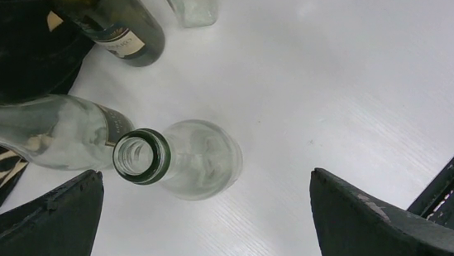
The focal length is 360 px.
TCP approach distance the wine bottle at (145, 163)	1.1 in
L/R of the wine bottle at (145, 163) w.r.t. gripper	left
